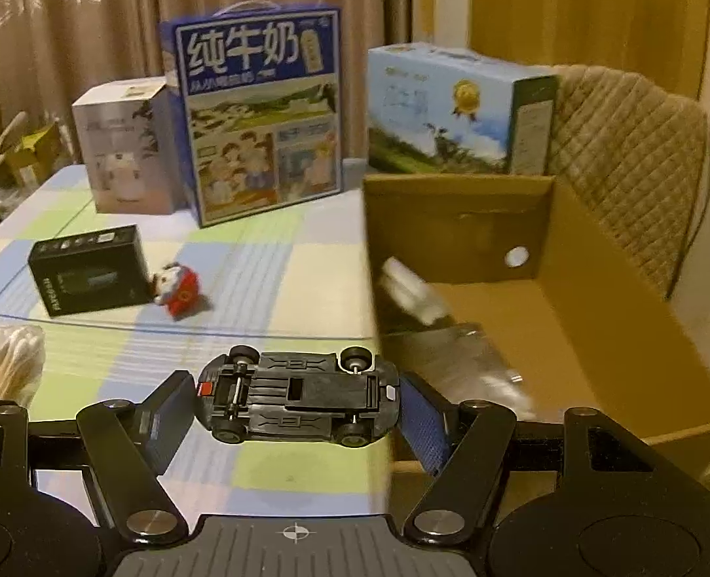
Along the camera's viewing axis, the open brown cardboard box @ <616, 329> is 37.3 cm out.
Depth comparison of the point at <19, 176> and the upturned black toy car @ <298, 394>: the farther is the point at <19, 176>.
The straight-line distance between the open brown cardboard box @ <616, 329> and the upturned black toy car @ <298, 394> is 33.7 cm.
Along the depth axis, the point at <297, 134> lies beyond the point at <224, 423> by 51.4 cm.
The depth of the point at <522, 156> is 62.1 cm.
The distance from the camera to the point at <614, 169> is 78.1 cm.
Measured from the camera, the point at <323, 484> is 34.3 cm away.
